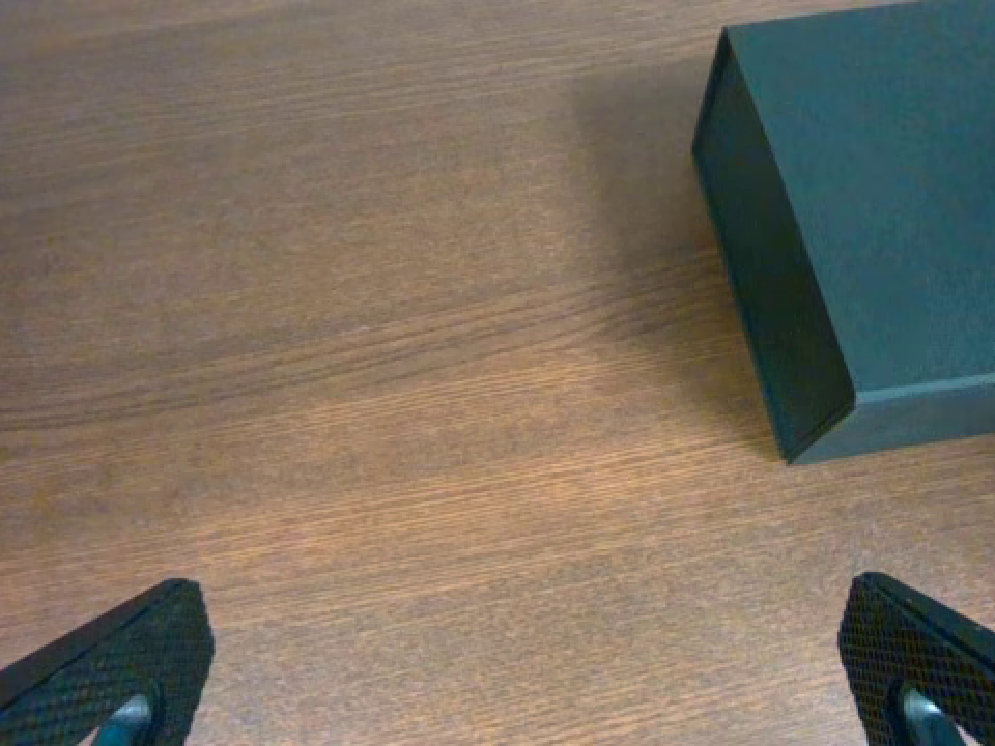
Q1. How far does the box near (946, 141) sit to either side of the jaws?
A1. Around 16.8 cm right.

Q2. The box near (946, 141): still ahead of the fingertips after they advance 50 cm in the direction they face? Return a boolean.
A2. false

